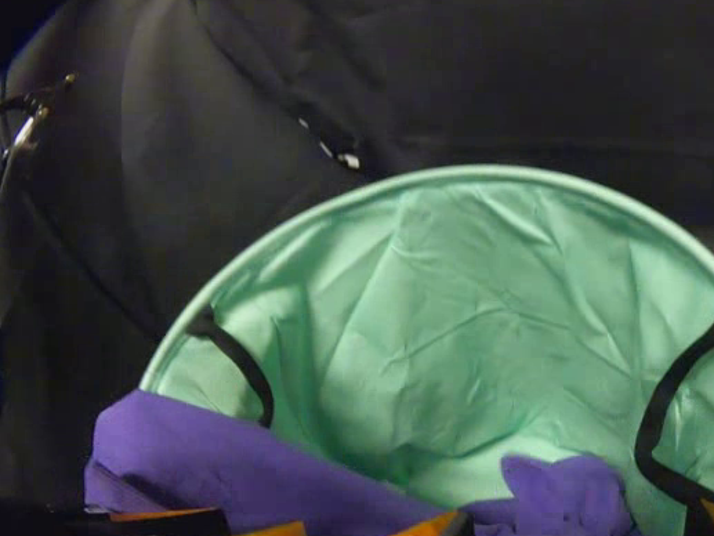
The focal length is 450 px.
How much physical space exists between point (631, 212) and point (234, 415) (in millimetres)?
312

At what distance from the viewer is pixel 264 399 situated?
32.1cm

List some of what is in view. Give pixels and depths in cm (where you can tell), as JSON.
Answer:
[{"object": "hamper", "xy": [466, 283], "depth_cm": 37.3}, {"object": "garment", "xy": [524, 531]}]

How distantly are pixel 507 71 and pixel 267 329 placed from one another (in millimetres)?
590

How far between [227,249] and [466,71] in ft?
1.94

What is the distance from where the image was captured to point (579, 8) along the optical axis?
1.604 feet

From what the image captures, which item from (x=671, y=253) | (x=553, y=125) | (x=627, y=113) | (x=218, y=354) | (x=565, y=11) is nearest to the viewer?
(x=671, y=253)

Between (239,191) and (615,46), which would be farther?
(239,191)

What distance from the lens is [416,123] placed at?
33.25 inches

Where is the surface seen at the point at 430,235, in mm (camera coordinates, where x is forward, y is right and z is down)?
(348, 57, -29)

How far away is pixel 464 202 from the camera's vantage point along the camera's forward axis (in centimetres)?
31.9

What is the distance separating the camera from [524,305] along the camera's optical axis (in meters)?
0.36

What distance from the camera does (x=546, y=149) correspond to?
2.421ft

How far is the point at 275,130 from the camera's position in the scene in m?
0.87

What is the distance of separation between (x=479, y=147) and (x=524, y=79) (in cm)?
19.9

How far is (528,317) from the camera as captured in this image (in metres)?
0.37

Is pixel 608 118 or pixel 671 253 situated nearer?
pixel 671 253

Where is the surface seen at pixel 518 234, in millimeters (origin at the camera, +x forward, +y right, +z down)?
(313, 118, -30)
